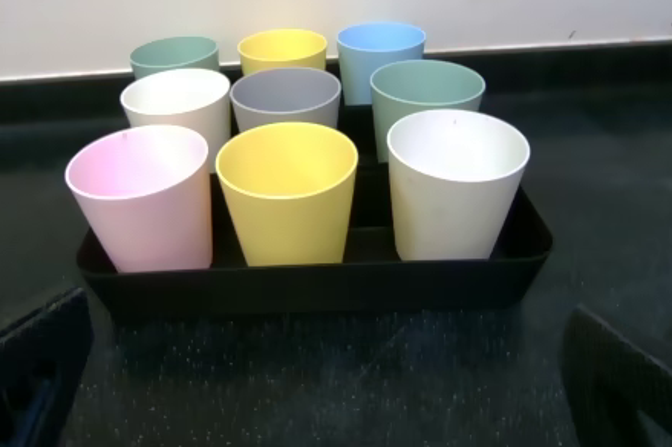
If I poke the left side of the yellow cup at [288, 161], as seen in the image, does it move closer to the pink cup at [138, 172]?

No.

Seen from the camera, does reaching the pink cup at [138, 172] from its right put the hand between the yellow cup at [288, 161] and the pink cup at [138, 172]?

Yes.

